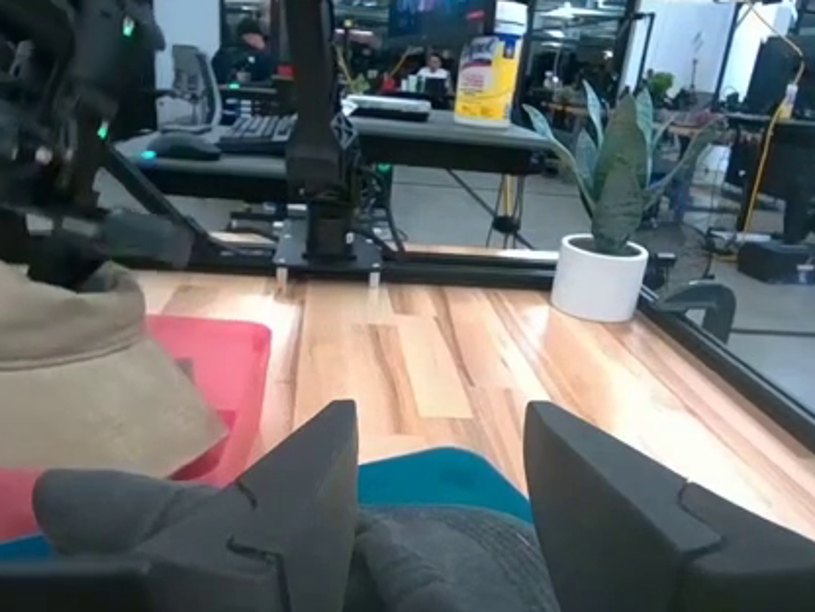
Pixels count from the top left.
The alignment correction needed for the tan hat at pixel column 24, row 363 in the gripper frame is 190 mm left and 74 mm down.
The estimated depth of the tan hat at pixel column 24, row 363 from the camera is 311 mm.
